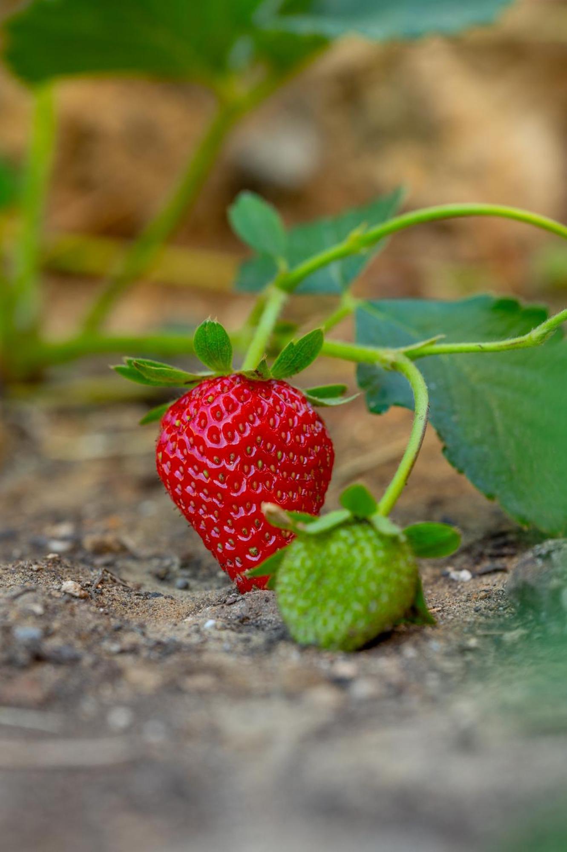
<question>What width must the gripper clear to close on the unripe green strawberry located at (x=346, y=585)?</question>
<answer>2.2 centimetres</answer>
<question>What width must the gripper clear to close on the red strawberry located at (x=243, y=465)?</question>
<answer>3.0 centimetres</answer>
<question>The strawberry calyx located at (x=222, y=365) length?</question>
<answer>4.2 centimetres</answer>
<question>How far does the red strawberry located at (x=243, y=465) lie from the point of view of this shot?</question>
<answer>24.6 centimetres</answer>
